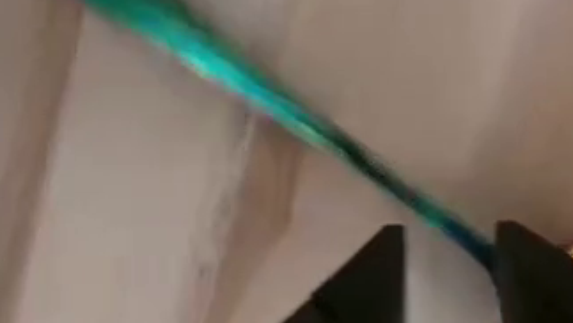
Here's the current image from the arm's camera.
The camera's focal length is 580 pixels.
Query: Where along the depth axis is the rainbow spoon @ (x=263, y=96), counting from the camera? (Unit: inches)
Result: ~5 in.
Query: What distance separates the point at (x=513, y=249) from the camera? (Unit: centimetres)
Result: ~9 cm.
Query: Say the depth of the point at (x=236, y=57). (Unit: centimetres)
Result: ~13 cm.
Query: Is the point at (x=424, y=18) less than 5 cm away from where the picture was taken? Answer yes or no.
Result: No.
